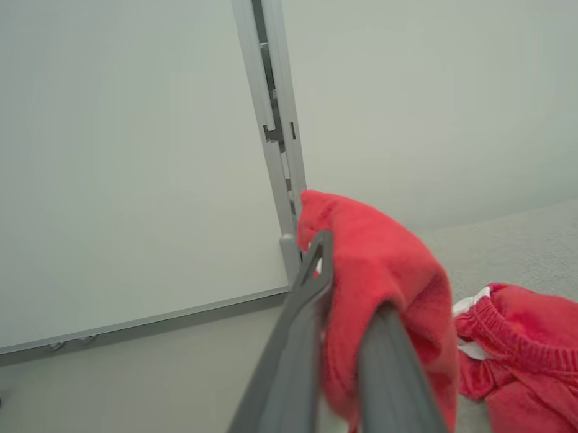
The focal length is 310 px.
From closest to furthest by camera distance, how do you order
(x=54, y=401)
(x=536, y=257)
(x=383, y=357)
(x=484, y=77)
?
1. (x=383, y=357)
2. (x=536, y=257)
3. (x=484, y=77)
4. (x=54, y=401)

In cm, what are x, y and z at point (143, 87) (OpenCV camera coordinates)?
(-27.0, -24.3, 59.8)

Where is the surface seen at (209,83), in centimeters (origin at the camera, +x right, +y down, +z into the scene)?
(-15.2, -25.7, 60.5)

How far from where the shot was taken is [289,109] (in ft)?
2.09

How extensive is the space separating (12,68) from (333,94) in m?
0.58

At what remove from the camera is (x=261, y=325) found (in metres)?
0.82

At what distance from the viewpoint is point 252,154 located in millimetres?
670

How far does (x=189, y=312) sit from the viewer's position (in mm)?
828

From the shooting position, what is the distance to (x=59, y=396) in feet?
2.46

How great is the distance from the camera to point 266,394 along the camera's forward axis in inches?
2.19

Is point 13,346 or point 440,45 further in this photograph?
point 13,346

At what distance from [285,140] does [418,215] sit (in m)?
0.40

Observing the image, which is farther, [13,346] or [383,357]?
[13,346]

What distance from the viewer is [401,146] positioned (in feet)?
2.26

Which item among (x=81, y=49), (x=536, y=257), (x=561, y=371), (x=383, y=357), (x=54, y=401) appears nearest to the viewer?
(x=383, y=357)

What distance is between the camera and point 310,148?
674 millimetres

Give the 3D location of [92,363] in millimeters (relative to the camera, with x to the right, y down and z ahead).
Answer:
(-498, 374, 823)

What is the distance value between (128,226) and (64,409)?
1.425 ft

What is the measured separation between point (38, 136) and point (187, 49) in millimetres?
327

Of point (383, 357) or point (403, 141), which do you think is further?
point (403, 141)

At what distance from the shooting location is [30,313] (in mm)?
779

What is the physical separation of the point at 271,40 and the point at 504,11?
498mm

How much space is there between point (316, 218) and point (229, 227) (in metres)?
0.64
